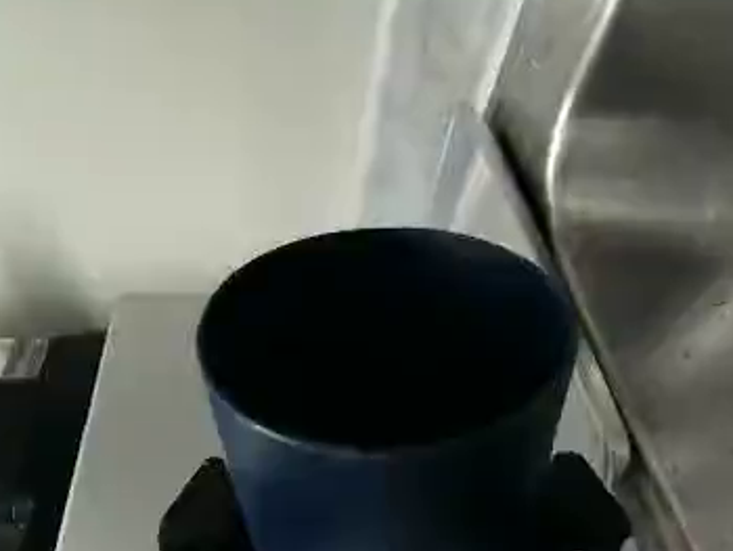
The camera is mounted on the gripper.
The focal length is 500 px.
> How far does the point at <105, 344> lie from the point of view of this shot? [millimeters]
467 mm
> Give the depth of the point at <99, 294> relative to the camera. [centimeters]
60.6 cm
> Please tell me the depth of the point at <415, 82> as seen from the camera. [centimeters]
43.6 cm
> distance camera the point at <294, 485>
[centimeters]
7.8 cm
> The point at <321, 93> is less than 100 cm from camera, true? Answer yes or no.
Yes
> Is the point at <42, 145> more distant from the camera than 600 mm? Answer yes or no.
No
